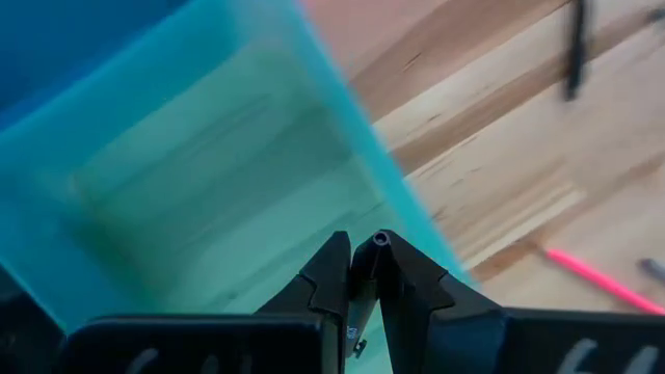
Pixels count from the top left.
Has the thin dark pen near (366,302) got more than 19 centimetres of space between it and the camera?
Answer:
No
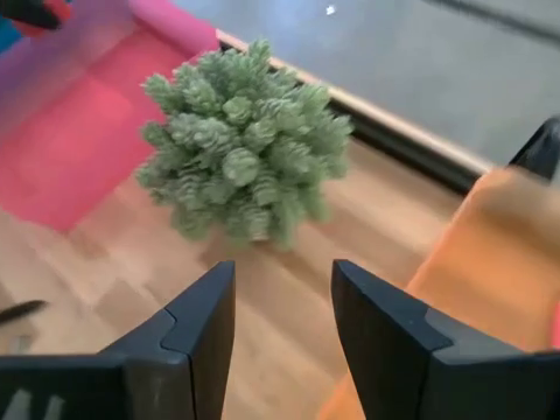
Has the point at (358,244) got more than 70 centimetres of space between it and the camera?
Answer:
No
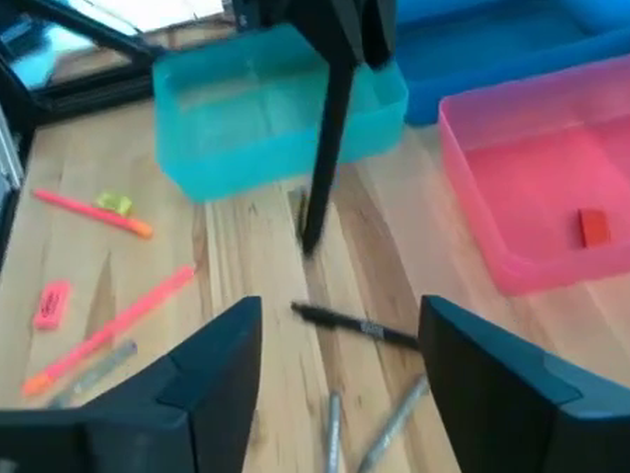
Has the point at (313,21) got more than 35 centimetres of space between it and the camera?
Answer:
No
